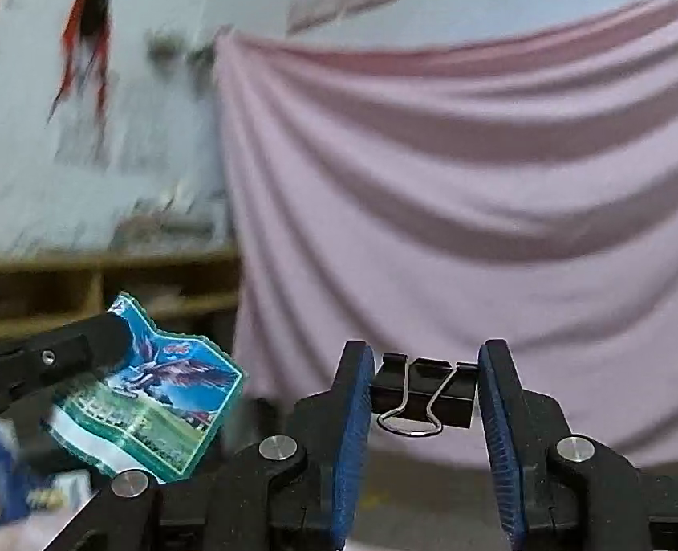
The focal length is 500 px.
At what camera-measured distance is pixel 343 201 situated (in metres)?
1.209

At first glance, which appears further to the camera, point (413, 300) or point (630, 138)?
point (413, 300)

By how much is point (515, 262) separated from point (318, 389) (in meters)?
0.579

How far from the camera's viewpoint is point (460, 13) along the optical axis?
105.8 centimetres

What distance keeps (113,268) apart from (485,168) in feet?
2.966

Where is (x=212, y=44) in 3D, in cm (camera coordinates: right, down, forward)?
(-44.4, -74.5, 147.5)

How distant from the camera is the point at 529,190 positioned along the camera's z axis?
0.961 m

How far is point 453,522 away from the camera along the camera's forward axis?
1.146 metres

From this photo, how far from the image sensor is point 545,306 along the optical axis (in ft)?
3.152

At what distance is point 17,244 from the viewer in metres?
1.127

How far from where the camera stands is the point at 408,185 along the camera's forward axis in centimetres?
110.7

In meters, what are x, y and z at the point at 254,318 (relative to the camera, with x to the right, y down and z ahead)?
(-0.231, 0.118, 1.334)

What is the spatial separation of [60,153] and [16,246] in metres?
0.289

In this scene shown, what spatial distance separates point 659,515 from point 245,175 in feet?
4.379

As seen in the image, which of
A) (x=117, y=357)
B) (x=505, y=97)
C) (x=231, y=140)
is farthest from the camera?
(x=231, y=140)

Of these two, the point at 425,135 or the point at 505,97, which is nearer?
the point at 505,97

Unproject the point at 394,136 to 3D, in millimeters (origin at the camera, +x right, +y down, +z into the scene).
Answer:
(127, -329, 1131)

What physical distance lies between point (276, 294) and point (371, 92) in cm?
56.3

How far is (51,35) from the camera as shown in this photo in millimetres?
1132

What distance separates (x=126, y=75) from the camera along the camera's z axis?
4.481ft

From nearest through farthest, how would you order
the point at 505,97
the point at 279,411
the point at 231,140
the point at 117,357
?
the point at 117,357
the point at 505,97
the point at 231,140
the point at 279,411

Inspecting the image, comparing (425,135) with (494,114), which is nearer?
(494,114)

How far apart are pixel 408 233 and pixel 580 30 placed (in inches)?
23.76
